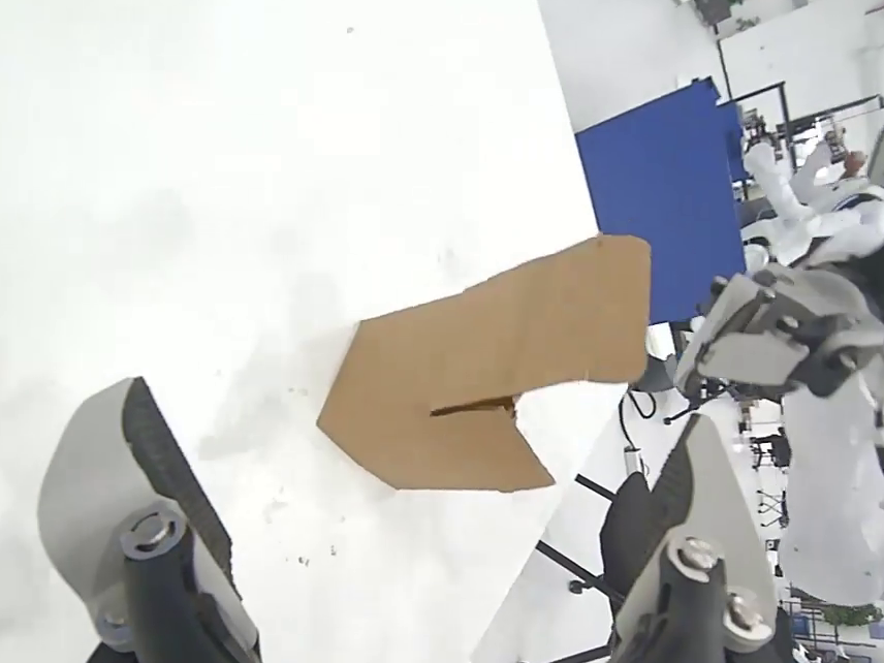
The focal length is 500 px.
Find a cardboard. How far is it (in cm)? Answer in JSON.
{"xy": [420, 403], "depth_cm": 23.9}
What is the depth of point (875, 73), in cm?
475.8
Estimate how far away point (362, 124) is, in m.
0.34
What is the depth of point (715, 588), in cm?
7.8
